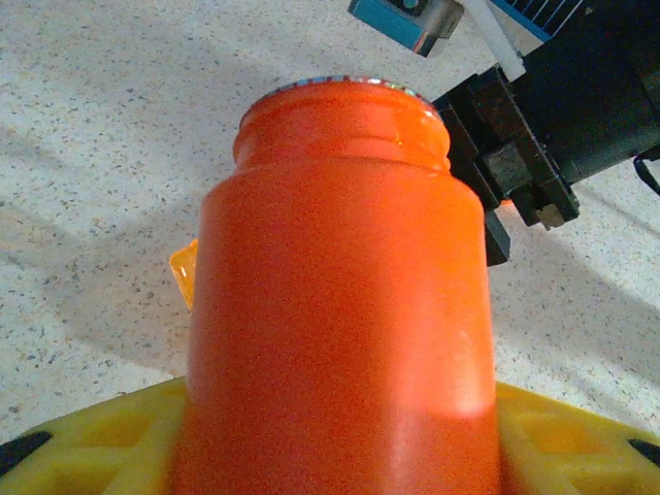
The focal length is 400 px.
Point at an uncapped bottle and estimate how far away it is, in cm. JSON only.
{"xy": [340, 310], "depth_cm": 5.3}
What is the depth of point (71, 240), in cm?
20.4
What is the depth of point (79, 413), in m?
0.066
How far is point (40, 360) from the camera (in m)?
0.173
